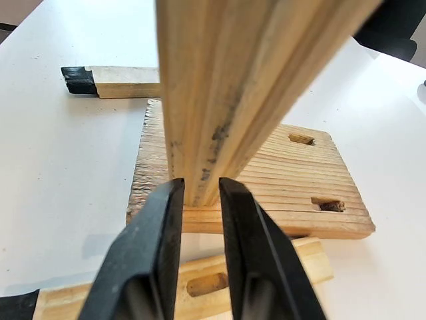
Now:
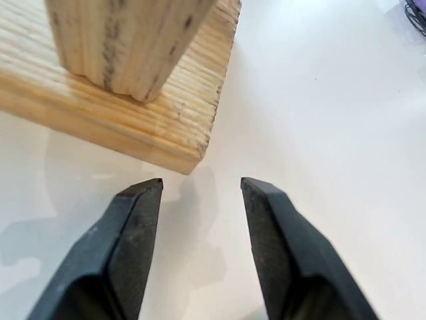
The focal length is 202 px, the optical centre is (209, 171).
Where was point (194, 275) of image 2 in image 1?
out of view
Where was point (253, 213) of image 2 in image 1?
on the gripper
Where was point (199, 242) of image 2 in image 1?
out of view
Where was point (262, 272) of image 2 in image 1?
on the gripper
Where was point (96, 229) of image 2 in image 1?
on the gripper
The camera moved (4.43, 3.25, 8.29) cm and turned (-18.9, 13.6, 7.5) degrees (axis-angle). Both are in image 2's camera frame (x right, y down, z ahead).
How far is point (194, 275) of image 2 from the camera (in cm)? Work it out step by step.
Same point in image 1: out of view, so can't triangulate
Depth by eye ≈ 10.4 cm
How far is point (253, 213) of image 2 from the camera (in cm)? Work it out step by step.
Same point in image 1: it moves with the camera, so can't triangulate
Depth by eye ≈ 8.5 cm
